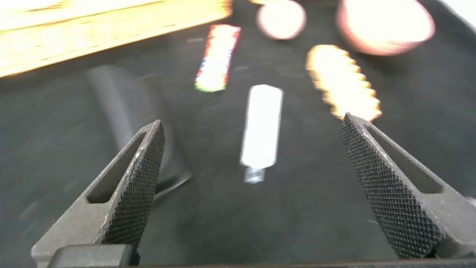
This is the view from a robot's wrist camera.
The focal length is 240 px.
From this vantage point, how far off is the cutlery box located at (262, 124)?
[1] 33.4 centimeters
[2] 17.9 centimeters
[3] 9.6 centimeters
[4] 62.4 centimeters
1
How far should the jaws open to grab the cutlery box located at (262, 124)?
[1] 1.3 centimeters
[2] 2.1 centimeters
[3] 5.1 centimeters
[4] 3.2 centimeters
3
